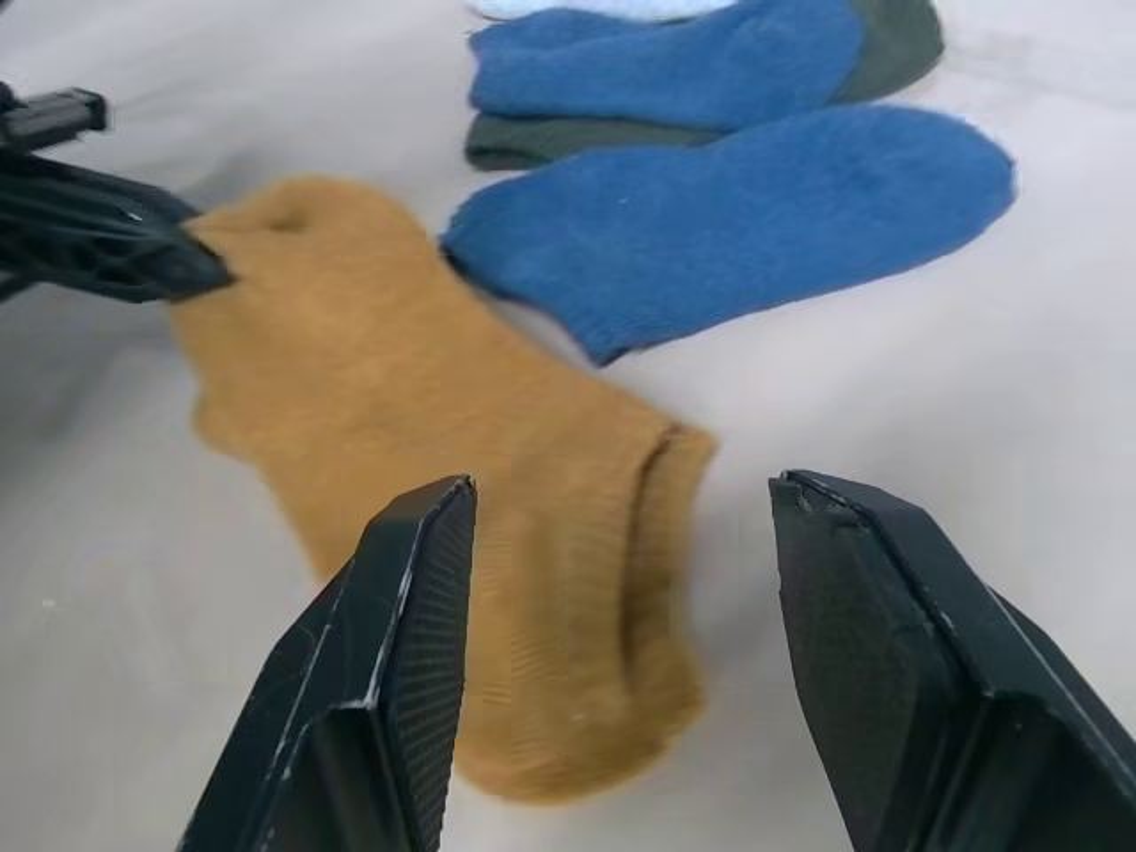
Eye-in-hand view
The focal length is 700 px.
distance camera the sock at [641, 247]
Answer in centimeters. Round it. Roughly 21 centimeters
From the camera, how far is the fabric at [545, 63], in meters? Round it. Roughly 0.29 meters
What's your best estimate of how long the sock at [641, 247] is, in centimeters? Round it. Roughly 16 centimeters
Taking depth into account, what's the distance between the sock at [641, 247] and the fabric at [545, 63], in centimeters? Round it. Roughly 12 centimeters
